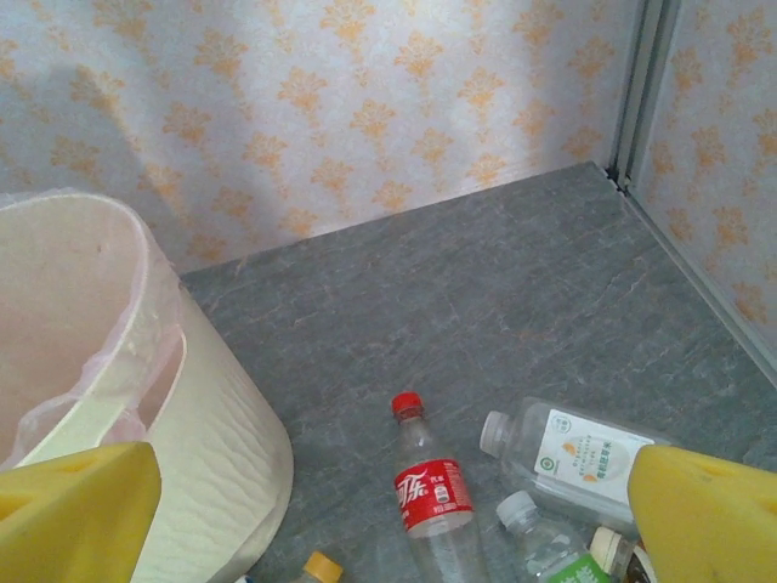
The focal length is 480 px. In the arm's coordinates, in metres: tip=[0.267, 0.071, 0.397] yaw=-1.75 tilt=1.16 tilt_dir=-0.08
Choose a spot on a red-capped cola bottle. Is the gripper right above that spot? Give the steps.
Red-capped cola bottle: at (434, 498)
Going straight down, the gripper lands: below the picture
Error right in the picture ≈ -0.040 m
Error up in the picture ≈ 0.086 m
Picture right, in the arm's axes = (cos(yaw), sin(yaw)) = (cos(-1.75), sin(-1.75)) = (-0.178, -0.984)
Picture up, in the arm's axes = (-sin(yaw), cos(yaw)) = (0.984, -0.178)
Move = error right × picture right + error up × picture up = -0.040 × (-0.178, -0.984) + 0.086 × (0.984, -0.178) = (0.092, 0.024) m
New position = tip + move = (0.267, 0.071) + (0.092, 0.024) = (0.359, 0.095) m
Distance to move = √(0.092² + 0.024²) = 0.095 m
Lined up (within 0.02 m)? 0.095 ≥ 0.02, so no
